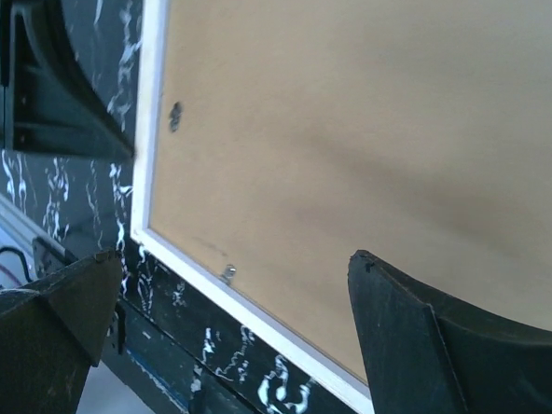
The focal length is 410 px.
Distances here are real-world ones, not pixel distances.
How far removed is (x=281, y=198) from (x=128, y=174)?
175 mm

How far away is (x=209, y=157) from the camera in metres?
0.28

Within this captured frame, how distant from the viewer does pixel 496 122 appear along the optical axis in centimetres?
18.0

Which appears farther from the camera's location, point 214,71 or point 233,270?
point 233,270

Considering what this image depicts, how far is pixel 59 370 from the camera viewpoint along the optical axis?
0.319 ft

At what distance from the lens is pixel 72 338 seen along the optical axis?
0.343ft

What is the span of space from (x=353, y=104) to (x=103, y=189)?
0.911 feet

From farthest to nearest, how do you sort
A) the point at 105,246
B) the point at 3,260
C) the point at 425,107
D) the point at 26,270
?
the point at 3,260, the point at 26,270, the point at 105,246, the point at 425,107

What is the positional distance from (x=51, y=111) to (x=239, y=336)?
0.710 feet

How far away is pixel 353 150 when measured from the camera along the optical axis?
21.8 cm

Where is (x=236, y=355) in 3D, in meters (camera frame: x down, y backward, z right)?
(0.123, -0.333, -0.033)

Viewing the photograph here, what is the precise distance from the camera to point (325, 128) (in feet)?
0.73

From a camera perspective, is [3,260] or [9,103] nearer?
[9,103]

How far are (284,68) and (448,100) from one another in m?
0.09

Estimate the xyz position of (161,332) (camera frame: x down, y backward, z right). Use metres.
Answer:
(0.127, -0.402, -0.116)

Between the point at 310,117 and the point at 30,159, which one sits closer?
the point at 310,117

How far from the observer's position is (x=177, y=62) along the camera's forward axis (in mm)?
269

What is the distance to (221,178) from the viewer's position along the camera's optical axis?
274 mm

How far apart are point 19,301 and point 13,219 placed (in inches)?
22.83

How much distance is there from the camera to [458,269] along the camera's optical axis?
0.21 m

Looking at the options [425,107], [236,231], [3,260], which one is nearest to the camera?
[425,107]

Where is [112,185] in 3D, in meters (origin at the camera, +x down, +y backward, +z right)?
(-0.021, -0.378, -0.157)

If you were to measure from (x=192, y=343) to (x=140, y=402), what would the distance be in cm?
17.0
